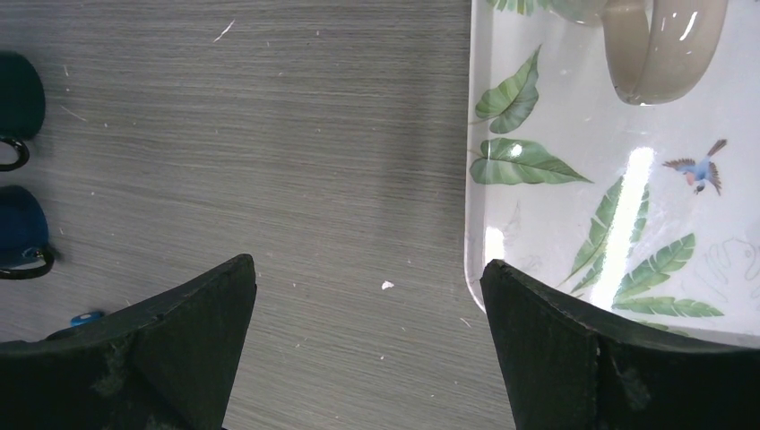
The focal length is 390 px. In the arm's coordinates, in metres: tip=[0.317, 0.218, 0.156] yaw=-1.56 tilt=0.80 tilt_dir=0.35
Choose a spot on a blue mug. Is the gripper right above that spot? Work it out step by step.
Blue mug: pixel (24, 235)
Where the gripper would land: (433, 220)
Gap right in the image ≈ -0.421 m
Gap up in the image ≈ -0.029 m
Image right, in the arm's axes = (cos(yaw), sin(yaw)) = (cos(-1.56), sin(-1.56)) = (0.011, -1.000)
Image up, in the arm's axes = (-sin(yaw), cos(yaw)) = (1.000, 0.011)
Move = gap right × image right + gap up × image up = -0.421 × (0.011, -1.000) + (-0.029) × (1.000, 0.011) = (-0.034, 0.421) m
New position = tip + move = (0.317, 0.218) + (-0.034, 0.421) = (0.283, 0.639) m
Distance to move = √((-0.034)² + 0.421²) = 0.422 m
Lined up (within 0.02 m)? 0.422 ≥ 0.02, so no
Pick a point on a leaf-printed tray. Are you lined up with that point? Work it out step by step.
Leaf-printed tray: pixel (574, 174)
Where the gripper would land: (433, 220)
Gap right in the image ≈ 0.089 m
Gap up in the image ≈ 0.034 m
Image right, in the arm's axes = (cos(yaw), sin(yaw)) = (cos(-1.56), sin(-1.56)) = (0.011, -1.000)
Image up, in the arm's axes = (-sin(yaw), cos(yaw)) = (1.000, 0.011)
Move = gap right × image right + gap up × image up = 0.089 × (0.011, -1.000) + 0.034 × (1.000, 0.011) = (0.035, -0.089) m
New position = tip + move = (0.317, 0.218) + (0.035, -0.089) = (0.352, 0.129) m
Distance to move = √(0.035² + (-0.089)²) = 0.096 m
Lined up (within 0.02 m)? 0.096 ≥ 0.02, so no
